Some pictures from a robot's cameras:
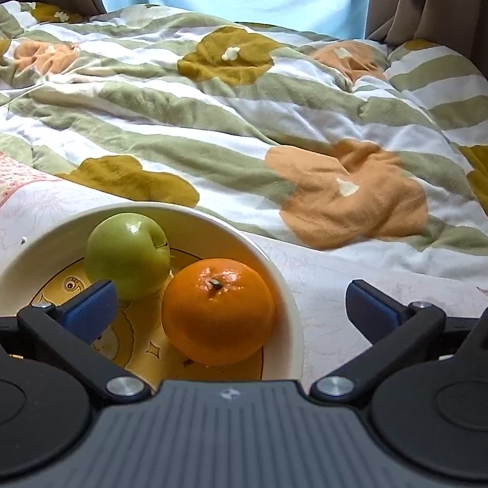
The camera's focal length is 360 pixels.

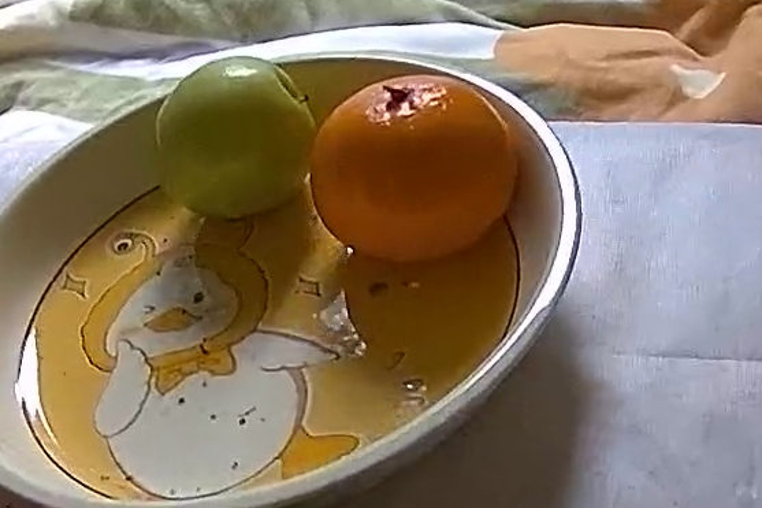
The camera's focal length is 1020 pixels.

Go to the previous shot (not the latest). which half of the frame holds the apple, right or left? Left.
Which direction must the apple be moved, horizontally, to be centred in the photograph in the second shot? Right.
